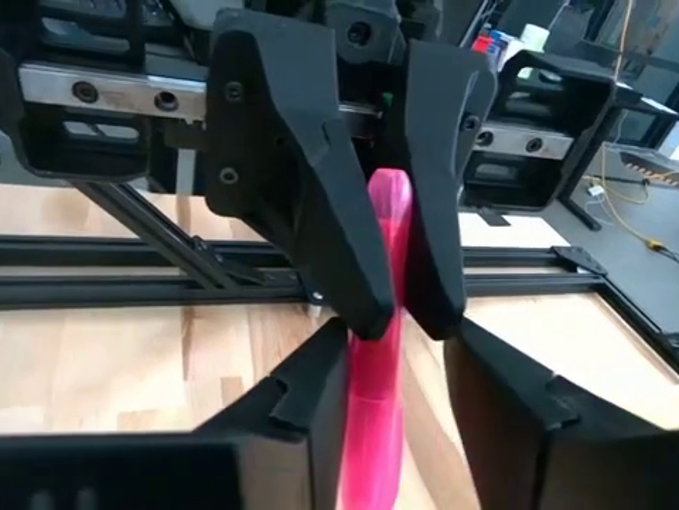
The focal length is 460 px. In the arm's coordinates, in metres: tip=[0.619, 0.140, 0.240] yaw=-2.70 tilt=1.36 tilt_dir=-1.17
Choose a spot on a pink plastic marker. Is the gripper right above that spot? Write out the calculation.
Pink plastic marker: at (375, 397)
Spot straight below the gripper: (401, 331)
Offset right in the picture ~ -0.005 m
Offset up in the picture ~ -0.012 m
Picture right, in the arm's axes = (cos(yaw), sin(yaw)) = (cos(-2.70), sin(-2.70)) = (-0.904, -0.427)
Picture up, in the arm's axes = (-sin(yaw), cos(yaw)) = (0.427, -0.904)
Move = offset right * picture right + offset up * picture up = -0.005 * (-0.904, -0.427) + (-0.012) * (0.427, -0.904) = (-0.001, 0.013) m
New position = tip + move = (0.619, 0.140) + (-0.001, 0.013) = (0.618, 0.153) m
Length of the move = sqrt((-0.001)**2 + 0.013**2) = 0.013 m
Lined up (within 0.02 m)? 0.013 < 0.02, so yes
